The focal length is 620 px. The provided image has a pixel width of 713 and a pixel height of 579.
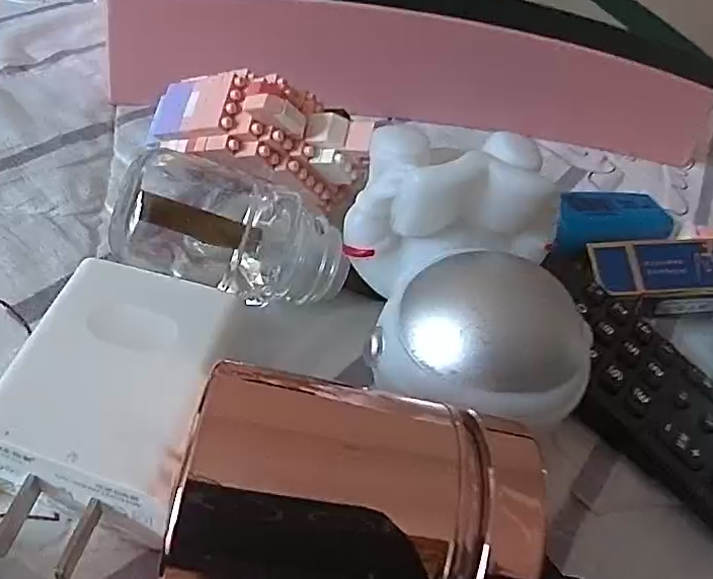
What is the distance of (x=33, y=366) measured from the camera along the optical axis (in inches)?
4.04

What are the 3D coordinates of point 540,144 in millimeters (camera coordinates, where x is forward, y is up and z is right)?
(268, 64, 85)

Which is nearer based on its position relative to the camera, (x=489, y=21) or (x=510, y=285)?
(x=510, y=285)

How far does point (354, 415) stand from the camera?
9.0cm

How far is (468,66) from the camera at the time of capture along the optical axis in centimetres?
24.0

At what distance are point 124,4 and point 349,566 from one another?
197mm

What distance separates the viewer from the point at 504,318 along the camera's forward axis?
0.119 metres

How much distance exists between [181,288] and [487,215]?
0.067 metres

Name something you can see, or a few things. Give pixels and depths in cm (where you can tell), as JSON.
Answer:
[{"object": "glass jar", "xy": [223, 231]}, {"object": "copper tin", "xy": [344, 529], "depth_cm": 7.8}, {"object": "white plug", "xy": [103, 378], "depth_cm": 10.5}, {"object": "silver dome", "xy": [476, 342], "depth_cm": 11.6}]

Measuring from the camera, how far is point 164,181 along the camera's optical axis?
140mm

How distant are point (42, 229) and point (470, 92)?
0.578ft

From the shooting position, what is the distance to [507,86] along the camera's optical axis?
0.249 m

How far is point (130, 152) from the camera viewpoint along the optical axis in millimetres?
192

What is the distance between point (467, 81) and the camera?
0.804 ft

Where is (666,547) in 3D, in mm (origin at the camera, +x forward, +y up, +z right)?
(128, -58, 78)

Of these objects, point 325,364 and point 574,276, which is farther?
point 574,276

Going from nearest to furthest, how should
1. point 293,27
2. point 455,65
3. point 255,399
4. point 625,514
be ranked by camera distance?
point 255,399 < point 625,514 < point 293,27 < point 455,65

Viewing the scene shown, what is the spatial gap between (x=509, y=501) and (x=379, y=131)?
0.275 feet
